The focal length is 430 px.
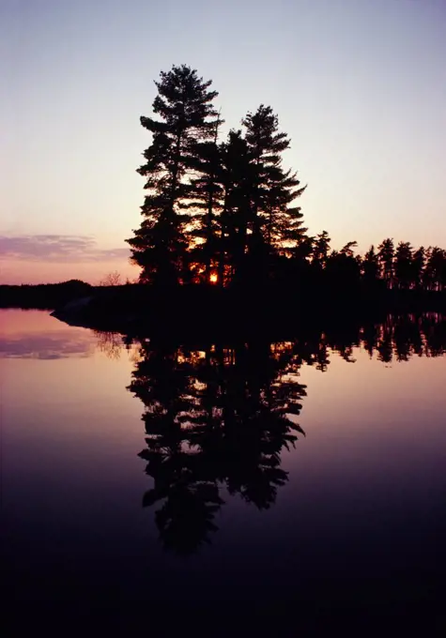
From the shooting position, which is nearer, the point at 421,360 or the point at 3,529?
the point at 3,529

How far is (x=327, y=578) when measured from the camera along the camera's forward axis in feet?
11.6

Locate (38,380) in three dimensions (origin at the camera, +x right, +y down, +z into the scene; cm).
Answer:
(-491, 164, 1157)

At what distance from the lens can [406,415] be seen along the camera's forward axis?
339 inches

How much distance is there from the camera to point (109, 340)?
2081 centimetres

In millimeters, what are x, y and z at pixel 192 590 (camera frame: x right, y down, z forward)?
(-240, 2110, 3367)

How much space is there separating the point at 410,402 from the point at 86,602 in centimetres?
822

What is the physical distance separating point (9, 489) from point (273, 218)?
3868cm

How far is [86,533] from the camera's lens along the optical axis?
4.17 m

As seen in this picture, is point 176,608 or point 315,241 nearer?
point 176,608

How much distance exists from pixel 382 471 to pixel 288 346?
1321 cm

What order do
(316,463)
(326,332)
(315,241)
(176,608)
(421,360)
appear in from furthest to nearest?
(315,241), (326,332), (421,360), (316,463), (176,608)

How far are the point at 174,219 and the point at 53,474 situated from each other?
2755 cm

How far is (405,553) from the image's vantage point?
3.92 m

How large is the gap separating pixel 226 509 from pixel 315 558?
113 centimetres

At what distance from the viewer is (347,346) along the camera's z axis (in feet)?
64.4

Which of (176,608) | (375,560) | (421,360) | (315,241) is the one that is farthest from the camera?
(315,241)

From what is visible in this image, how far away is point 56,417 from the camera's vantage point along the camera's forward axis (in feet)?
26.9

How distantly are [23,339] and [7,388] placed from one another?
12447 mm

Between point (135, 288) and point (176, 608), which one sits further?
point (135, 288)

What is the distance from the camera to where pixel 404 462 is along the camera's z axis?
6.16 metres

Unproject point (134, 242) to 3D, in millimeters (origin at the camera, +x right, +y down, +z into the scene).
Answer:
(-6688, -5799, 32875)

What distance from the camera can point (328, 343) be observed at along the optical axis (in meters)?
20.5
